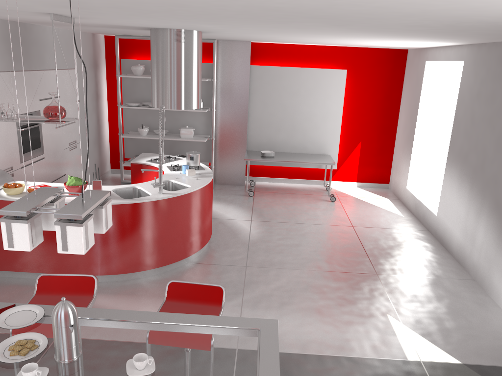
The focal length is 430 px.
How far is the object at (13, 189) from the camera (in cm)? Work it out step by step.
Edges: (2, 187), (24, 187)
Actual size ≈ 22.8 cm
Apparent size = 24 - 2 = 22 px
Depth = focal length * actual size / apparent size = 430 * 22.8 / 22 = 445.6 cm
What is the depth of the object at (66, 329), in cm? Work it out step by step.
Edges: (63, 297), (69, 362)
Actual size ≈ 28.4 cm
Apparent size = sqrt((69 - 63)^2 + (362 - 297)^2) = 65 px
Depth = focal length * actual size / apparent size = 430 * 28.4 / 65 = 187.9 cm
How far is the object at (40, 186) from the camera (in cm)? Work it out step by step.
Edges: (28, 189), (50, 185)
Actual size ≈ 23.8 cm
Apparent size = sqrt((50 - 28)^2 + (189 - 185)^2) = 22 px
Depth = focal length * actual size / apparent size = 430 * 23.8 / 22 = 465.2 cm
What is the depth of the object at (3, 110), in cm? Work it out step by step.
Edges: (3, 103), (3, 120)
Actual size ≈ 16.2 cm
Apparent size = 120 - 103 = 17 px
Depth = focal length * actual size / apparent size = 430 * 16.2 / 17 = 409.8 cm
